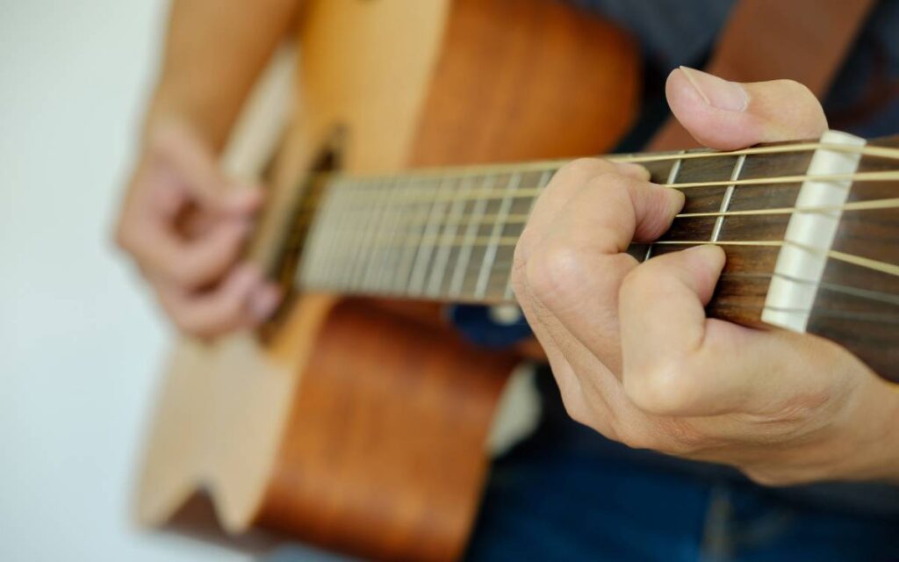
Q: the fretboard at column 495, row 212 how wide
(A) 10.7 cm
(B) 5.9 cm
A: B
Q: Using depth, how far is the fret wire at column 530, row 211 from the fretboard at column 495, row 212?
(A) 2.0 cm
(B) 7.5 cm
(C) 14.5 cm
(D) 3.9 cm
A: D
Q: What is the length of the fret wire at column 530, row 211 at its widest or tallest, whichever is longer?
(A) 5.4 cm
(B) 11.0 cm
A: A
